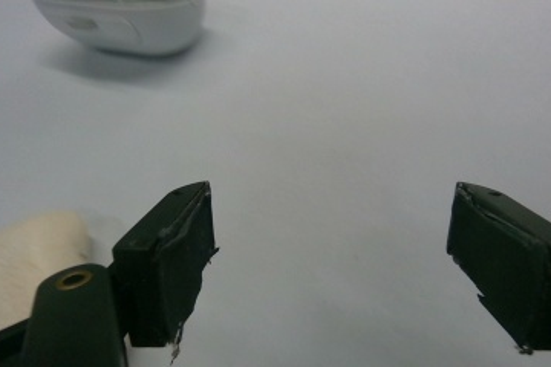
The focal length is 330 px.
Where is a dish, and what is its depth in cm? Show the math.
Pixel: (124, 25)
Edge pixels: (55, 28), (201, 28)
Size in pixels = 201 − 55 = 146 px
Actual size ≈ 11.2 cm
Depth = focal length × actual size ÷ size in pixels = 330 × 11.2 ÷ 146 = 25.3 cm
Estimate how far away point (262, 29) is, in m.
0.295
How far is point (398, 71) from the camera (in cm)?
26.5
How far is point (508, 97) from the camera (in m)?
0.251
